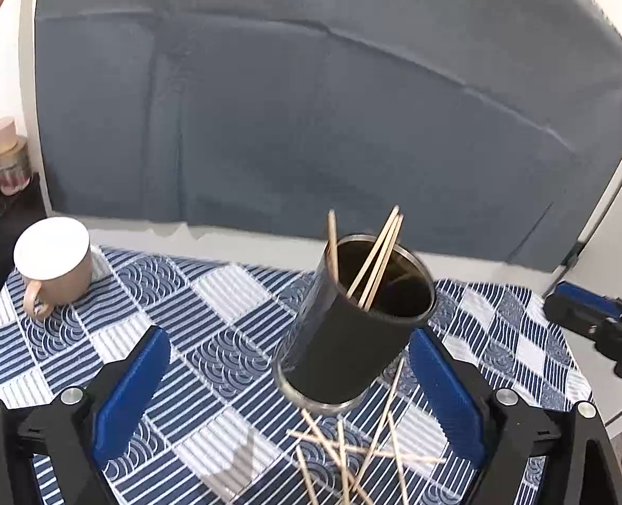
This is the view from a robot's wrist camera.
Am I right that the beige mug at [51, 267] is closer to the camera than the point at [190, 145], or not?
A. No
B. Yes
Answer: B
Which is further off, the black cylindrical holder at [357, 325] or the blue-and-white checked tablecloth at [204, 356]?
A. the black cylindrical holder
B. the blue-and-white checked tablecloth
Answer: B
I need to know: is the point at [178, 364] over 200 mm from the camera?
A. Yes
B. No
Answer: A
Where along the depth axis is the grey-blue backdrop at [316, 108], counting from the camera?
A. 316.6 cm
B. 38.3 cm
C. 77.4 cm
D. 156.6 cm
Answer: B
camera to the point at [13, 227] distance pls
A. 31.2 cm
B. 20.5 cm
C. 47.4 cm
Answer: A
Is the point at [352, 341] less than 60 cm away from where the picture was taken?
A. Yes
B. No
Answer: A
